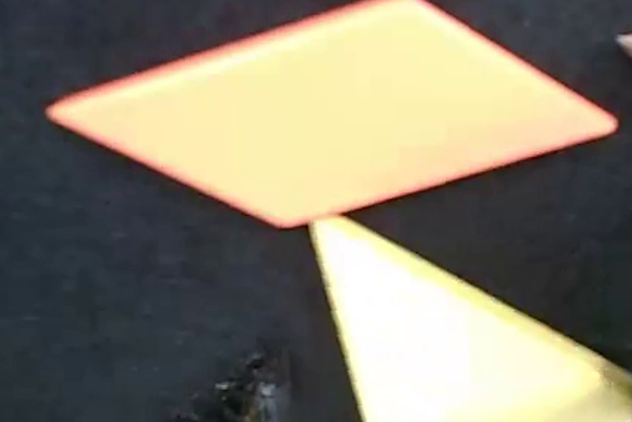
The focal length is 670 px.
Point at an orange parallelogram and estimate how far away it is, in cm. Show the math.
Location: (329, 108)
Edges: (302, 20), (358, 207)
Size in the image = √((358 − 302)² + (207 − 20)²) = 195 px
Real size ≈ 2.8 cm
Depth = focal length × real size ÷ size in the image = 670 × 2.8 ÷ 195 = 9.6 cm
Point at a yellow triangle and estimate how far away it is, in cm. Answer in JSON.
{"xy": [469, 421], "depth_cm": 12.7}
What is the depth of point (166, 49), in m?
0.09
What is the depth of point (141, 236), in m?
0.10
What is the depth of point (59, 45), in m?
0.09
